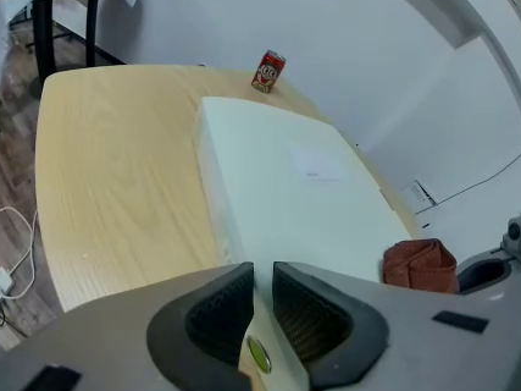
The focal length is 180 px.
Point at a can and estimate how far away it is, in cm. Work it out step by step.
Location: (273, 64)
Endpoints: (259, 90), (277, 53)
Size in the image = √((277 - 259)² + (90 - 53)²) = 41 px
True size ≈ 9.0 cm
Distance from the camera = focal length · true size / size in the image = 180 · 9.0 / 41 = 39.5 cm
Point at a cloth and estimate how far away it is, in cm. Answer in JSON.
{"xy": [422, 265], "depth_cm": 12.2}
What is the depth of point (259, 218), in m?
0.136
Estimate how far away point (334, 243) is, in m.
0.147
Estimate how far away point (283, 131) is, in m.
0.208
